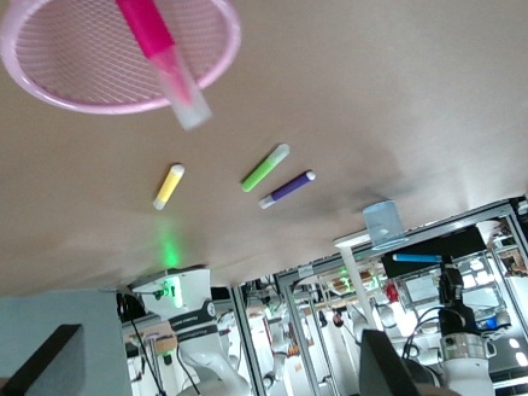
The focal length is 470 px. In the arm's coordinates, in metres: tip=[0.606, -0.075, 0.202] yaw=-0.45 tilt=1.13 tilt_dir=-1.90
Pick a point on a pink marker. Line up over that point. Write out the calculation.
Pink marker: pixel (163, 62)
Going straight down, the gripper lands at: (161, 88)
Gap right in the image ≈ 0.004 m
Gap up in the image ≈ 0.008 m
Image right, in the arm's axes = (cos(yaw), sin(yaw)) = (cos(-0.45), sin(-0.45)) = (0.900, -0.435)
Image up, in the arm's axes = (-sin(yaw), cos(yaw)) = (0.435, 0.900)
Move = gap right * image right + gap up * image up = 0.004 * (0.900, -0.435) + 0.008 * (0.435, 0.900) = (0.007, 0.005) m
Target = tip + move = (0.606, -0.075) + (0.007, 0.005) = (0.613, -0.070) m
Distance to move = sqrt(0.007^2 + 0.005^2) = 0.009 m
Lined up before the move (within 0.02 m)? 0.009 < 0.02, so yes
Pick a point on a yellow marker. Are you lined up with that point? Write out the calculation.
Yellow marker: pixel (176, 170)
Going straight down, the gripper lands at: (161, 88)
Gap right in the image ≈ -0.027 m, ignoring height (the point only appears right of the landing spot because of the viewpoint)
Gap up in the image ≈ -0.336 m
Image right, in the arm's axes = (cos(yaw), sin(yaw)) = (cos(-0.45), sin(-0.45)) = (0.900, -0.435)
Image up, in the arm's axes = (-sin(yaw), cos(yaw)) = (0.435, 0.900)
Move = gap right * image right + gap up * image up = -0.027 * (0.900, -0.435) + (-0.336) * (0.435, 0.900) = (-0.170, -0.291) m
Target = tip + move = (0.606, -0.075) + (-0.170, -0.291) = (0.436, -0.366) m
Distance to move = sqrt((-0.170)^2 + (-0.291)^2) = 0.337 m
Lined up (within 0.02 m)? 0.337 >= 0.02, so no
